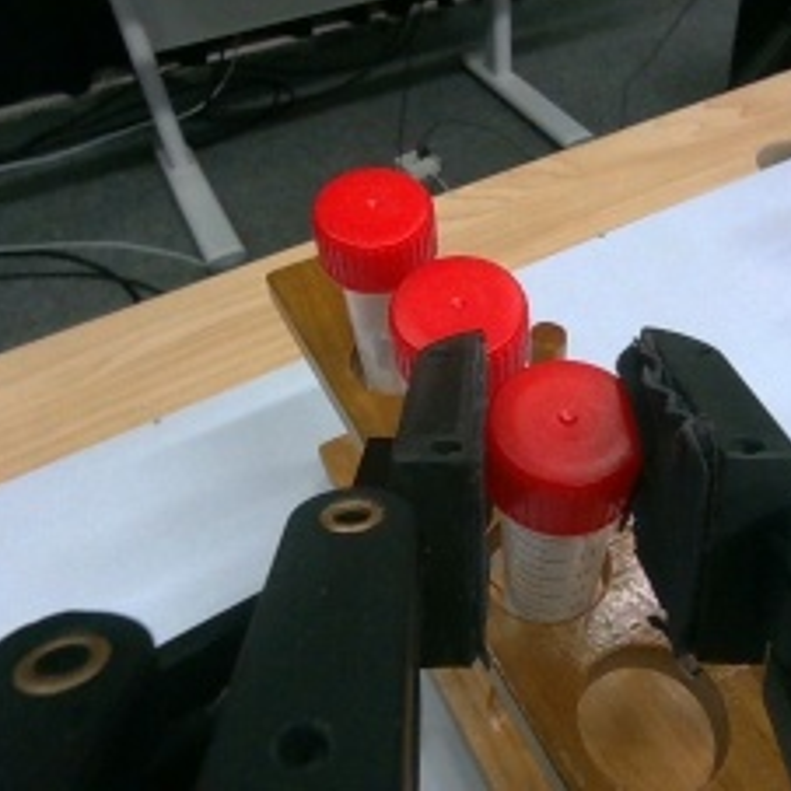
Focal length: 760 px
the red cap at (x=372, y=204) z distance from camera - 13 cm
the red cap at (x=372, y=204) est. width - 2 cm
